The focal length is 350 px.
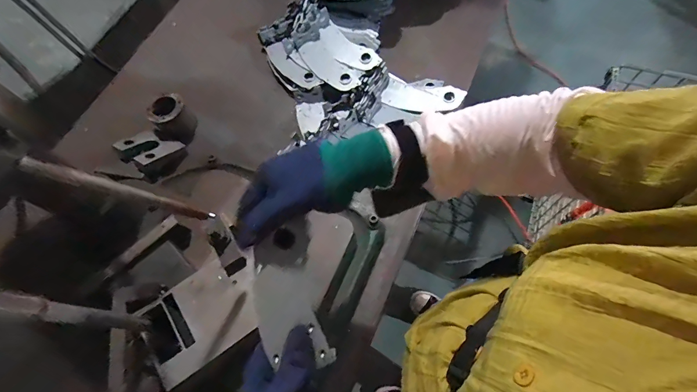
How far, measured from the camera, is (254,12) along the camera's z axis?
3.053 feet

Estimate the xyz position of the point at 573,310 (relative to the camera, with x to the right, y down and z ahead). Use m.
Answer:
(0.141, 0.072, 0.211)

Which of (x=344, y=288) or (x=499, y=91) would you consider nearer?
(x=344, y=288)

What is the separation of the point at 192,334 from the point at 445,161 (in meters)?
0.40

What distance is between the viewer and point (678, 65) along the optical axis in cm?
170.6

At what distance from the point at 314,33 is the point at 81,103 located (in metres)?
0.83

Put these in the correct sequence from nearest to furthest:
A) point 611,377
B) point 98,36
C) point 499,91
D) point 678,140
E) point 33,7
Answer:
point 611,377, point 678,140, point 33,7, point 98,36, point 499,91

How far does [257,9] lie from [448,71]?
0.51m

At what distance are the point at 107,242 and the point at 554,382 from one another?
0.86 m

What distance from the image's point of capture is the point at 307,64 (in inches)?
31.19

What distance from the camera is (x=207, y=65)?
2.595 feet

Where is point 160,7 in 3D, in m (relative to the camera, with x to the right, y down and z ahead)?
(-0.654, -0.657, 1.301)

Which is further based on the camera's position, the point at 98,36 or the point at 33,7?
the point at 98,36

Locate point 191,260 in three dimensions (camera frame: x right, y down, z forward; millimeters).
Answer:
(-255, 106, 593)

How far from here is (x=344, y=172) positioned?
0.33 metres

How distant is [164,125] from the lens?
0.76 metres

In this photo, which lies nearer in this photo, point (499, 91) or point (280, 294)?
point (280, 294)

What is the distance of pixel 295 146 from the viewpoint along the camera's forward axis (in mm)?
737

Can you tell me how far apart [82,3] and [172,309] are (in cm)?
115.6

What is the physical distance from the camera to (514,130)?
327mm

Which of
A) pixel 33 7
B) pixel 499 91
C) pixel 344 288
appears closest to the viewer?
pixel 344 288

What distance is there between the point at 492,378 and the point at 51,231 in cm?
84.5

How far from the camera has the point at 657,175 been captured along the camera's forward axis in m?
0.23
